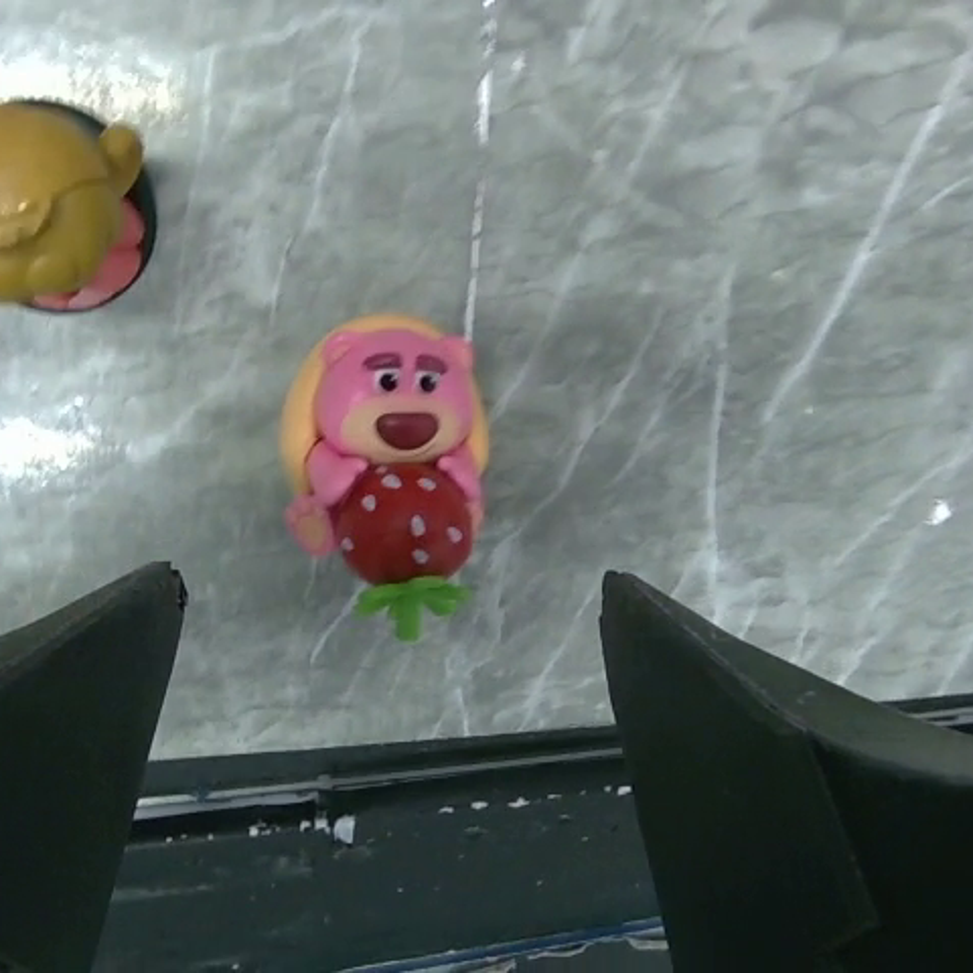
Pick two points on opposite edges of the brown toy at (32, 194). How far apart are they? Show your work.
Physical span ≈ 3.7 cm
Edge pixels: (15, 302), (47, 102)
Apparent span = √((47 − 15)² + (302 − 102)²) = 203 px
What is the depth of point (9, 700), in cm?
8.7
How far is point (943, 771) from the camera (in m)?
0.05
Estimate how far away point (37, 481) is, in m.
0.20
